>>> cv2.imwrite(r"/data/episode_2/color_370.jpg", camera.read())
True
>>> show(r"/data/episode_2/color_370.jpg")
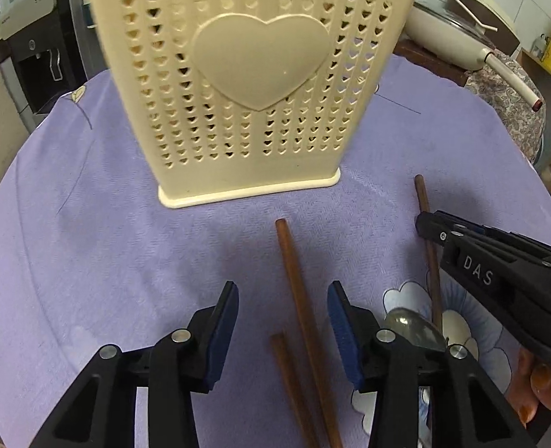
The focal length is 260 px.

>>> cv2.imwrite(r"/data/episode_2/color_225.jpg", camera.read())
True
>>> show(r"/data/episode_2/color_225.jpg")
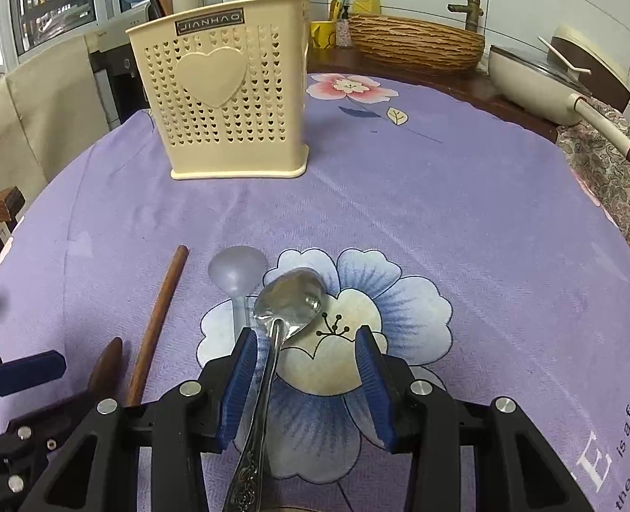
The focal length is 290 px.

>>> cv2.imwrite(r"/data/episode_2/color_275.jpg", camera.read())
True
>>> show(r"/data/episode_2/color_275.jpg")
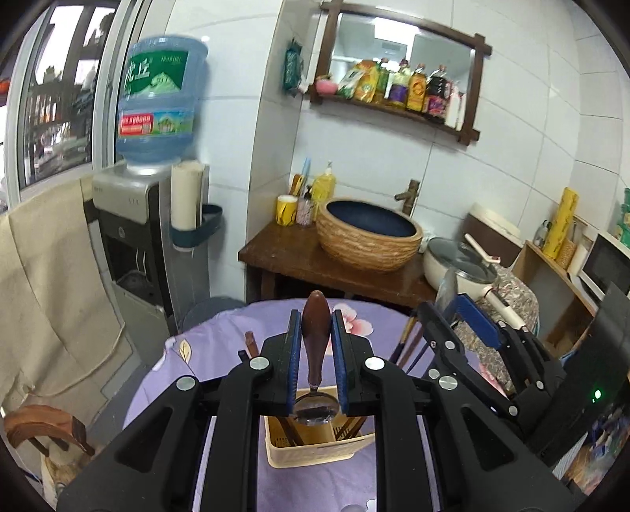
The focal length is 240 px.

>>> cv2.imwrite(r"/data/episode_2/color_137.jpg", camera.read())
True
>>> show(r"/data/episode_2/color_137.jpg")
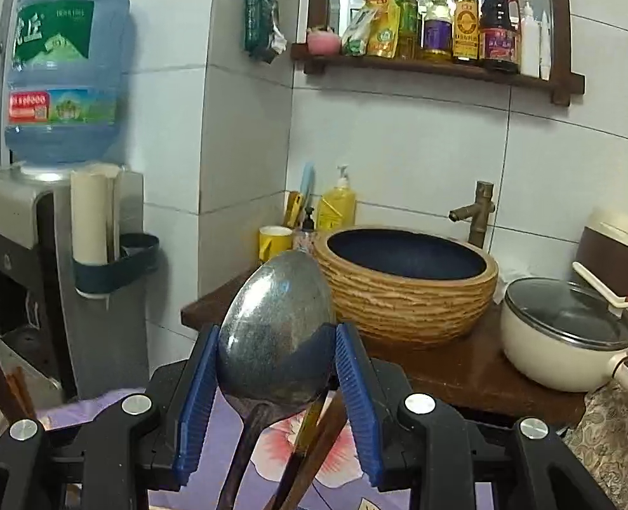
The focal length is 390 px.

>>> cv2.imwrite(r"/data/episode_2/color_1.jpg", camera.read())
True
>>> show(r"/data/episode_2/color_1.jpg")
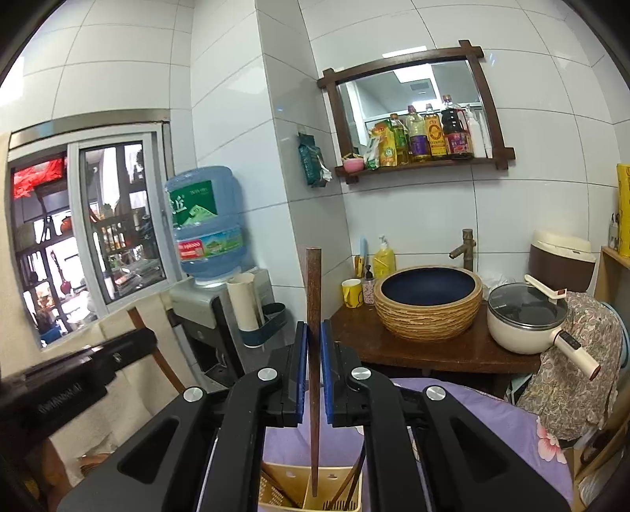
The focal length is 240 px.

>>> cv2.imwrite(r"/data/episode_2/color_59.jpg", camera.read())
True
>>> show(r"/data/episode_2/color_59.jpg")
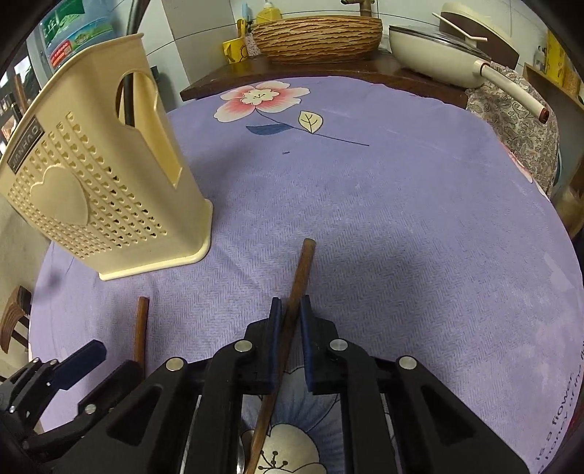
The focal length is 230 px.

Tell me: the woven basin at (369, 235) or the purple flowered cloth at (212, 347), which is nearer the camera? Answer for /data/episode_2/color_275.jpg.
The purple flowered cloth

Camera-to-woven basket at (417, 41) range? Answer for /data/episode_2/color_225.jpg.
19.6 in

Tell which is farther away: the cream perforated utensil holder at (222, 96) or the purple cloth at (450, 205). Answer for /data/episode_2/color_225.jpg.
The purple cloth

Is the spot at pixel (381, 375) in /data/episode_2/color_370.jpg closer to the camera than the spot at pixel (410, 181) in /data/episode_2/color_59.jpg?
Yes

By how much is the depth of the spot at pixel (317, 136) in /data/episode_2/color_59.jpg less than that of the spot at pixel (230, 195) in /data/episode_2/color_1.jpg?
22.5 in

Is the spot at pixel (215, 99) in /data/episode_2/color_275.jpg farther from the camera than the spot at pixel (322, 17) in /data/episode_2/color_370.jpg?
Yes

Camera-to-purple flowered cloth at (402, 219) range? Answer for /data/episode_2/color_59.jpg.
5.8 in

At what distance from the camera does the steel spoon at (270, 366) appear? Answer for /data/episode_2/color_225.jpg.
5.2 in

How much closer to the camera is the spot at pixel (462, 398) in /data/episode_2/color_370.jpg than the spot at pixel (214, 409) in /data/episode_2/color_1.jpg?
1.0 in

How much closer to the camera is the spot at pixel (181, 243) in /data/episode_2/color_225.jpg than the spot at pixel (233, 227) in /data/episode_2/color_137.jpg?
27.3 in

